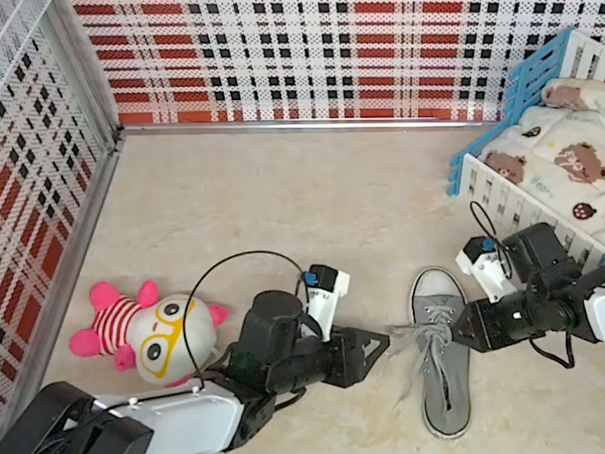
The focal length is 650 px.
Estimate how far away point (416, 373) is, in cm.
91.6
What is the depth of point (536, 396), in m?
0.907
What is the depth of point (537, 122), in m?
1.096
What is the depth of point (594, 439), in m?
0.871
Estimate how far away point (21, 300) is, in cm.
99.4
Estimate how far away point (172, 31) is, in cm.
113.6
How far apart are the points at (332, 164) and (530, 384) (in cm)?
51.8
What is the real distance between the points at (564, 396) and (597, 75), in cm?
53.1
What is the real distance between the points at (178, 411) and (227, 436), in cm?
9.7
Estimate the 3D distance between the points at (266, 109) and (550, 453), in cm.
80.7
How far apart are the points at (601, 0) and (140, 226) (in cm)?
86.5
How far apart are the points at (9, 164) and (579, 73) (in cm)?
92.4
